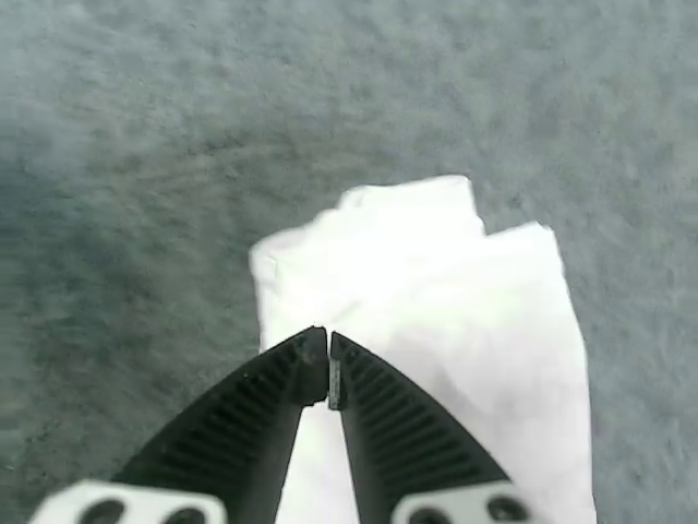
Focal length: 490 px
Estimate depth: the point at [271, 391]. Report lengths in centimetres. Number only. 10.6
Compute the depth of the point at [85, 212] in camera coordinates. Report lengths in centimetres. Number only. 18.5
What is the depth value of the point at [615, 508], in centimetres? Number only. 24.0
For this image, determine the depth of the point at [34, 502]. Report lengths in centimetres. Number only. 18.3
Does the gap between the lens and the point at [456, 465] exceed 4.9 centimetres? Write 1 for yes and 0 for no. 1
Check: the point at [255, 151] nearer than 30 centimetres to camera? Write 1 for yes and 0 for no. 1
